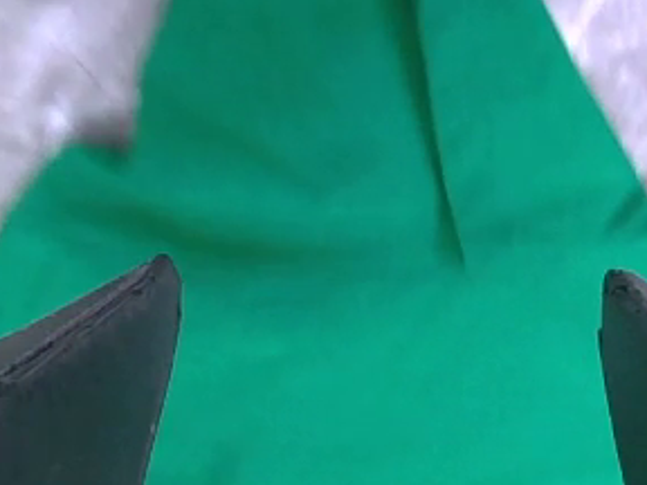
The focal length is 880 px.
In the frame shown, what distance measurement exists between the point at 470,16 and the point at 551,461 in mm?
175

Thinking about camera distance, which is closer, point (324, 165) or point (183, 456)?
point (324, 165)

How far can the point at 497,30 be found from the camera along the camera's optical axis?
226mm

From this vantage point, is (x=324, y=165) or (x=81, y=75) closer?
(x=81, y=75)

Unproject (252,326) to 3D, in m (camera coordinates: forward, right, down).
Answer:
(0.249, -0.019, 0.023)

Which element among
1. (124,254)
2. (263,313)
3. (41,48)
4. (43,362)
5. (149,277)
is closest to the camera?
(43,362)

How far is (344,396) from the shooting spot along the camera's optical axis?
10.74 inches

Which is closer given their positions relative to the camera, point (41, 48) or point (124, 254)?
point (41, 48)

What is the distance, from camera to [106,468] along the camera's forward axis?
0.405 feet

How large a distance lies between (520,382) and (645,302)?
0.177 meters

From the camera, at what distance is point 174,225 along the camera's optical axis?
0.734 feet

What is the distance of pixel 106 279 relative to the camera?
8.93 inches

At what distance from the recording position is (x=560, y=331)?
11.31 inches

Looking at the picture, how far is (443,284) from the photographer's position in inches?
10.32

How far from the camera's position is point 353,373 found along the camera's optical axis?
0.269 metres

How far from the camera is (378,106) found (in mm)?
226

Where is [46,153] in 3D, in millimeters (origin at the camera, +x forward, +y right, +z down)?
(211, -64, -21)

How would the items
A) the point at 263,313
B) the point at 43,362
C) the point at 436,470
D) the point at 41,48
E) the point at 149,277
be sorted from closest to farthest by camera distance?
1. the point at 43,362
2. the point at 149,277
3. the point at 41,48
4. the point at 263,313
5. the point at 436,470

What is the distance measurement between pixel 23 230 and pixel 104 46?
4.8cm

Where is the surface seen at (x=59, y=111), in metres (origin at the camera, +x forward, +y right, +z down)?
(0.207, -0.060, -0.030)

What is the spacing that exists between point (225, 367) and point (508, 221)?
0.300 feet

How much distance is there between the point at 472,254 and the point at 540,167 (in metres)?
0.033

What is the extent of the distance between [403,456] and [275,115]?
132 millimetres
